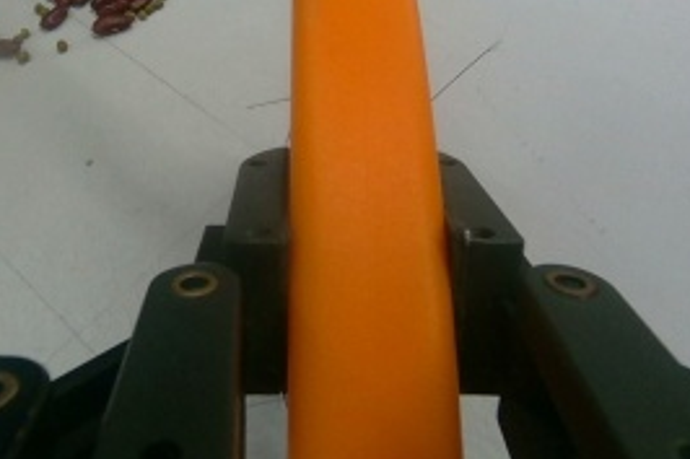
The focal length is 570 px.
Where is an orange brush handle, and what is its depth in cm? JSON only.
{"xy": [372, 382], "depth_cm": 7.1}
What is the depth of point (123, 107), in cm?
23.3
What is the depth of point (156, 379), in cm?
5.5
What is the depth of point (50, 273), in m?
0.191
